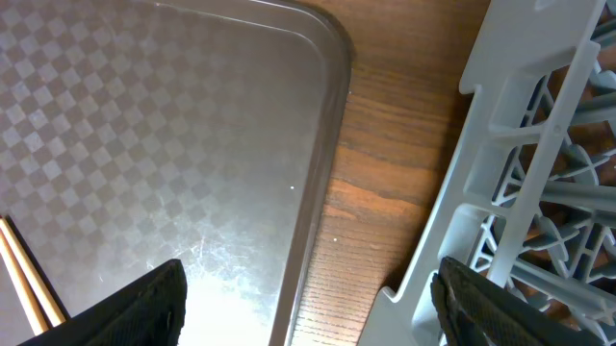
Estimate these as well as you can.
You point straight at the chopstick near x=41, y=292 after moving 20 centimeters to the left and 11 centimeters down.
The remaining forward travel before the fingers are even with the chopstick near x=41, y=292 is 10 centimeters.
